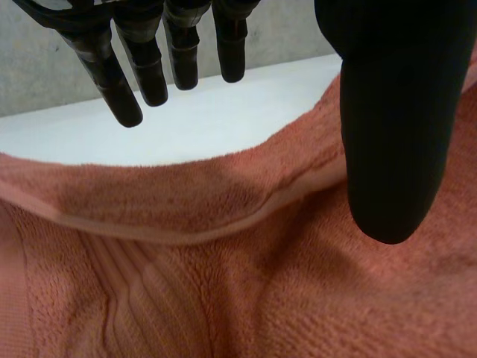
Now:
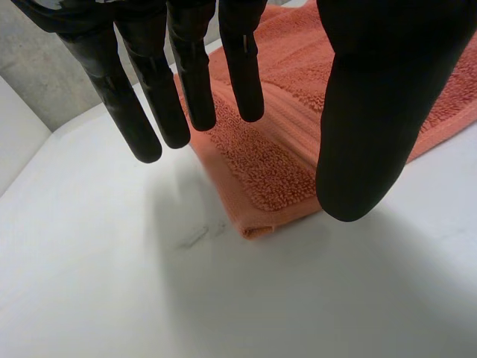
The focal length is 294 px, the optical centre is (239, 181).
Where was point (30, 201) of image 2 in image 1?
out of view
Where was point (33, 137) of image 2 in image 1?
out of view
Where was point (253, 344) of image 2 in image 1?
out of view
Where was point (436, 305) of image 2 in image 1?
out of view
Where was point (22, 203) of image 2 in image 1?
out of view
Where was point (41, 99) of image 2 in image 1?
out of view
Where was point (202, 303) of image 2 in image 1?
out of view
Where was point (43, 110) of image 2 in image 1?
out of view
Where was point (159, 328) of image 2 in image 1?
out of view
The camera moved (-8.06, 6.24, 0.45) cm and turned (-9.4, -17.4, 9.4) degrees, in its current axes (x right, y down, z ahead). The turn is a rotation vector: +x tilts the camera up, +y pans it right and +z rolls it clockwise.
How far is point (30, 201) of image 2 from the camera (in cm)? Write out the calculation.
Match in image 1: out of view, so can't triangulate
Depth by eye ~ 30.3 cm
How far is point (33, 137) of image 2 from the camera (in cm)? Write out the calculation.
Match in image 1: out of view, so can't triangulate
Depth by eye ~ 54.1 cm
